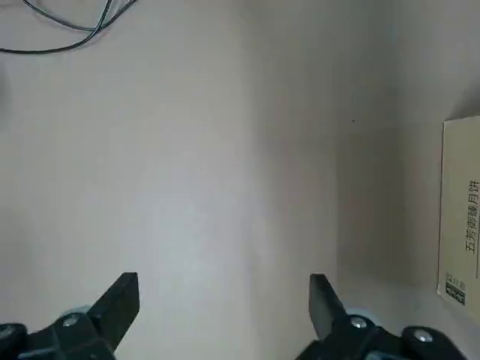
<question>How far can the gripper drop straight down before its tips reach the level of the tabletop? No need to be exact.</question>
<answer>I'd estimate 39 centimeters.</answer>
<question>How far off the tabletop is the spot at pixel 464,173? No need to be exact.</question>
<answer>It's 6 centimeters up.</answer>
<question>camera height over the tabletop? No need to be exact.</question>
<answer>The camera is at 54 centimeters.</answer>
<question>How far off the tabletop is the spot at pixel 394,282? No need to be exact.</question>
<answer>Its height is 0 centimeters.</answer>
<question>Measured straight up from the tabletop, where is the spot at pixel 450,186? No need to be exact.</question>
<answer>It's 3 centimeters up.</answer>
